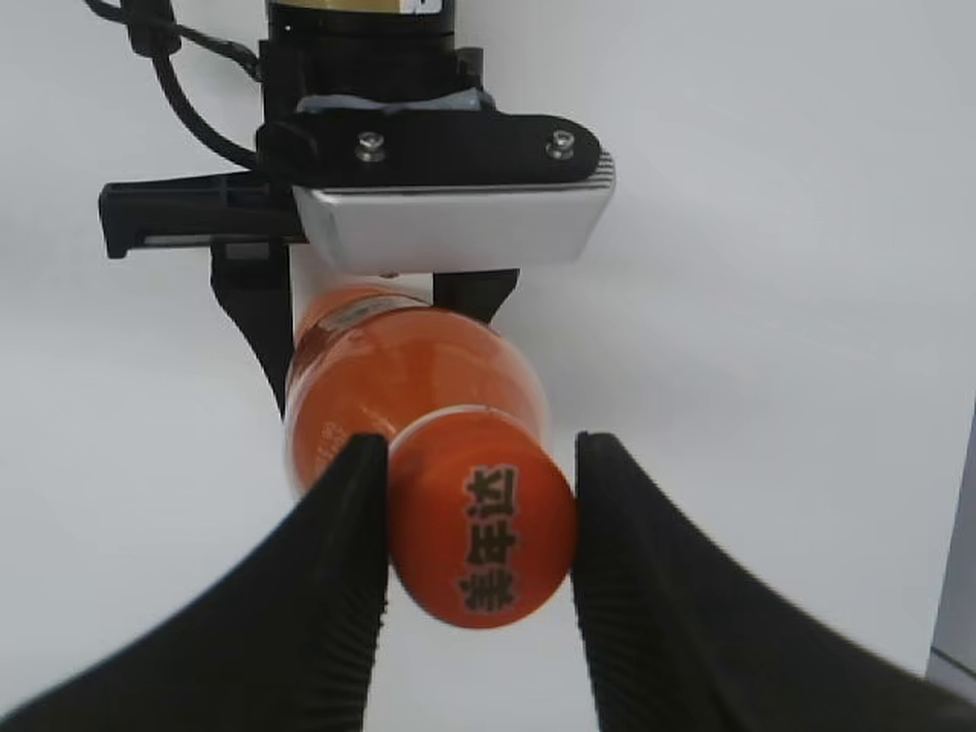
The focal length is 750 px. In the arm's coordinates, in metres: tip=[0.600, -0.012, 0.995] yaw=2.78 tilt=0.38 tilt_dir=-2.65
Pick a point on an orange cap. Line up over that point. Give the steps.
Orange cap: pixel (485, 520)
Where the gripper would land: (484, 495)
Gap right in the image ≈ -0.004 m
Gap up in the image ≈ 0.002 m
Image right, in the arm's axes = (cos(yaw), sin(yaw)) = (cos(2.78), sin(2.78)) = (-0.935, 0.354)
Image up, in the arm's axes = (-sin(yaw), cos(yaw)) = (-0.354, -0.935)
Move = gap right × image right + gap up × image up = -0.004 × (-0.935, 0.354) + 0.002 × (-0.354, -0.935) = (0.003, -0.003) m
Goal = tip + move = (0.600, -0.012) + (0.003, -0.003) = (0.603, -0.015) m
Distance to move = √(0.003² + (-0.003)²) = 0.004 m
Lined up before moving (within 0.02 m)? 0.004 < 0.02, so yes
